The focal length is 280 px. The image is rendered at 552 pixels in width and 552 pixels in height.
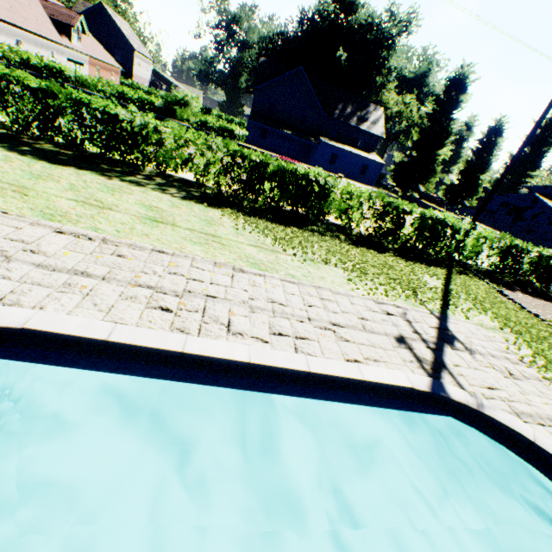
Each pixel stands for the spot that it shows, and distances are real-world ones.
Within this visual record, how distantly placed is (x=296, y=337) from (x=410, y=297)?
14.2ft

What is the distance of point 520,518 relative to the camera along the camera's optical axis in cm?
419

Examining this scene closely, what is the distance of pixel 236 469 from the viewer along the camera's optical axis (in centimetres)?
482

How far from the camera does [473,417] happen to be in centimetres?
426

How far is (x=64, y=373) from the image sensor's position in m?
3.37

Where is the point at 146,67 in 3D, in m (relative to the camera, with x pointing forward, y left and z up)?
(53.16, 25.00, 40.12)

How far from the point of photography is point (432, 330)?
602cm

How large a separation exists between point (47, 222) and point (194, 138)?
542 centimetres

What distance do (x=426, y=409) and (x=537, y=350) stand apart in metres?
4.68

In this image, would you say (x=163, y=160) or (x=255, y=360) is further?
(x=163, y=160)

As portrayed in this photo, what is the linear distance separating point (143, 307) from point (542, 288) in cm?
1880

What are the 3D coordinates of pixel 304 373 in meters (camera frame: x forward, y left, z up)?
(3.71, -0.39, -1.31)

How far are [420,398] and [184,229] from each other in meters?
5.78

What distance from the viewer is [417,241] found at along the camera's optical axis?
1164 cm

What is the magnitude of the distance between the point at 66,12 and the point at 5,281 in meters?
44.3

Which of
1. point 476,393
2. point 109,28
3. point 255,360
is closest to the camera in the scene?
point 255,360

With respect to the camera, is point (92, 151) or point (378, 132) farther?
point (378, 132)

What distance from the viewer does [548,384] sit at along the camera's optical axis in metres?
5.48

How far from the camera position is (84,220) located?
5.43 metres

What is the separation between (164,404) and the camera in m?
3.82

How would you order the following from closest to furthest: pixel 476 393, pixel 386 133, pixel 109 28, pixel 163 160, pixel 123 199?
pixel 476 393, pixel 123 199, pixel 163 160, pixel 109 28, pixel 386 133

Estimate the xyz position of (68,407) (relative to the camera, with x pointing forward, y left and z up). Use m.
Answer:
(3.67, 2.76, -1.75)

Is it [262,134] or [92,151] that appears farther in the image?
[262,134]
